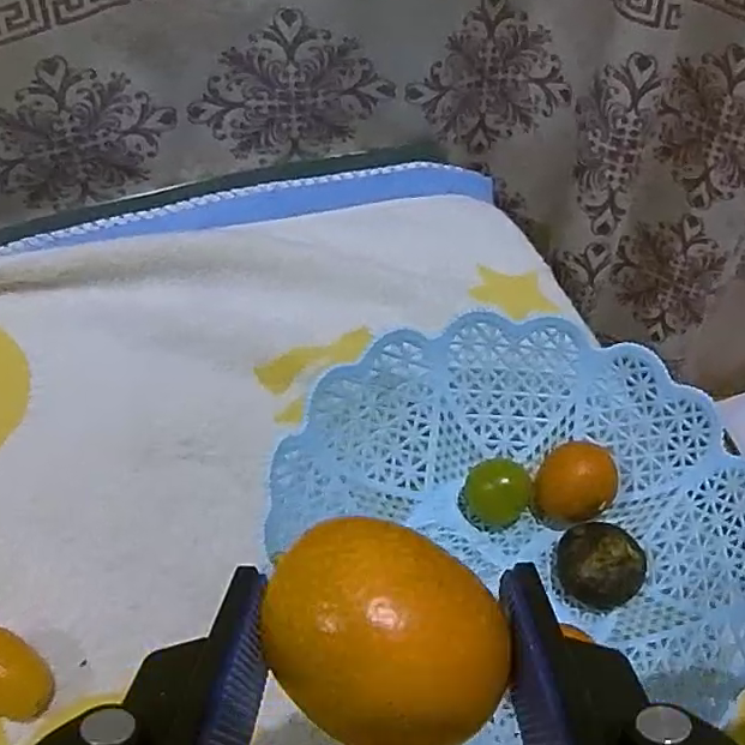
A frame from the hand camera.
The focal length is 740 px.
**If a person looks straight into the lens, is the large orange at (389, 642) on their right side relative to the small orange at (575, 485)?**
yes

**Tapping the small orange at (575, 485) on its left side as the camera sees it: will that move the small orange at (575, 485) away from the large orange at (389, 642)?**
yes

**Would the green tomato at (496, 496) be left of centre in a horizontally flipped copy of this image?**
yes

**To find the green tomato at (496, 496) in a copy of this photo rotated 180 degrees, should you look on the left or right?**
left

